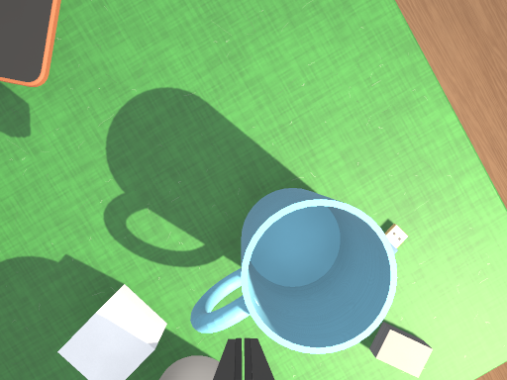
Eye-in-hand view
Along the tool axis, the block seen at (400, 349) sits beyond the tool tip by 132 mm.
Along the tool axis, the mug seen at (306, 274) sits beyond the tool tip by 142 mm.
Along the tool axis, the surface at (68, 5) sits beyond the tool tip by 145 mm.
